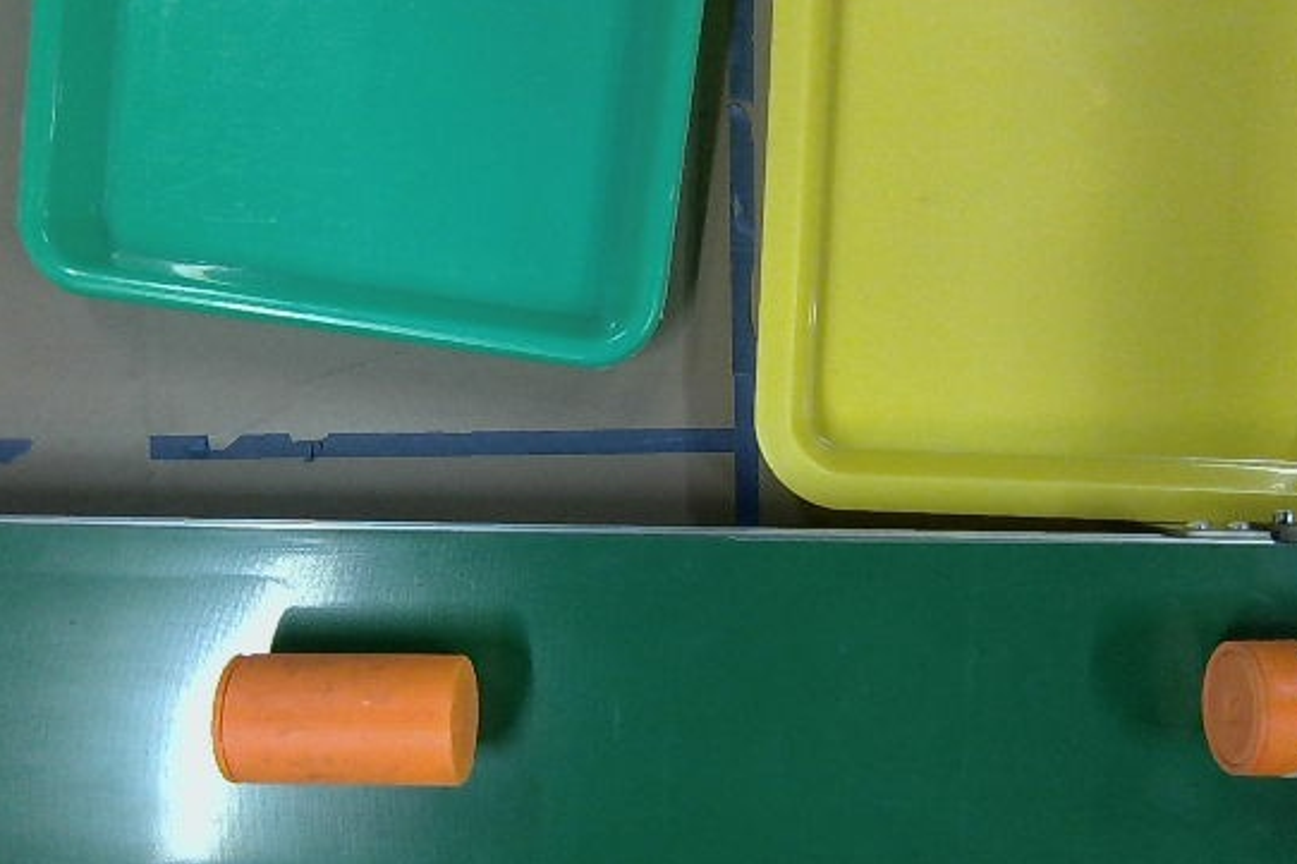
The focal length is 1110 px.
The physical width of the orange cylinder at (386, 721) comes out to 0.044 meters.
